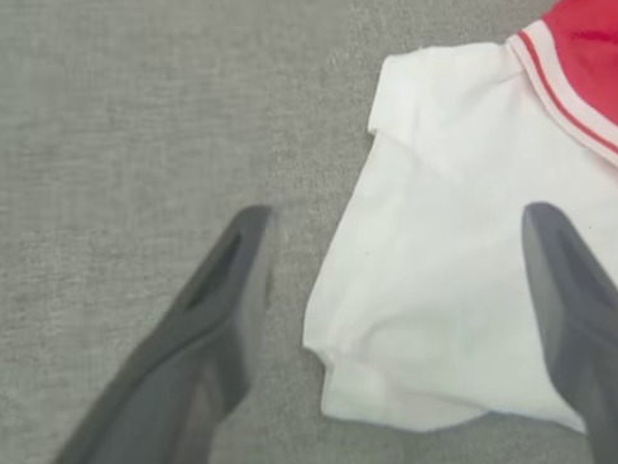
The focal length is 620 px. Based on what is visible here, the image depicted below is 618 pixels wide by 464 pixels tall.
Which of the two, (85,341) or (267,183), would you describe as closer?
(85,341)

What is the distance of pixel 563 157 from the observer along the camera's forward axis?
7.91 inches

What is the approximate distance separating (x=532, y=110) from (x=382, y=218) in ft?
0.225

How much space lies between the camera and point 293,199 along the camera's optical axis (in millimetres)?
200

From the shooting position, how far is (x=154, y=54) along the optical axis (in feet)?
0.732

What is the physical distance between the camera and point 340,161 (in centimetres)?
20.7

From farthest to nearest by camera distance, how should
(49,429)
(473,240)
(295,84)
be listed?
1. (295,84)
2. (473,240)
3. (49,429)

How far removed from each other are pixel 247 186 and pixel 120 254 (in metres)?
0.041

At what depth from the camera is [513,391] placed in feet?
0.584

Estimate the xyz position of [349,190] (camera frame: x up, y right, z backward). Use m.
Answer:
(0.014, 0.014, -0.202)

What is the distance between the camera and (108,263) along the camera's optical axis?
188mm

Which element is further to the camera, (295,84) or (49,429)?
(295,84)

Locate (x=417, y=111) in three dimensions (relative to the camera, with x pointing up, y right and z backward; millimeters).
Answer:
(41, 37, -209)

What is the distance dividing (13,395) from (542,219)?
0.141 m

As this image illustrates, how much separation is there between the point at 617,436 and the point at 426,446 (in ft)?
0.366

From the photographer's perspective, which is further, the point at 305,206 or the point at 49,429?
the point at 305,206

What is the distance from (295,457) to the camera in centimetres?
17.0

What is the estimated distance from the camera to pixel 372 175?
0.201 metres

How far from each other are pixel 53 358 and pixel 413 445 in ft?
0.320

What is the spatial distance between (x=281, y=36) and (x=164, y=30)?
0.041 metres

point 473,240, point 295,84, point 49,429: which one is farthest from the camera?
point 295,84

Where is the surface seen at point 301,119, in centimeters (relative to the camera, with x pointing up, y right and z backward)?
(3.9, -0.2, -21.4)

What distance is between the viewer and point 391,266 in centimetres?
19.0
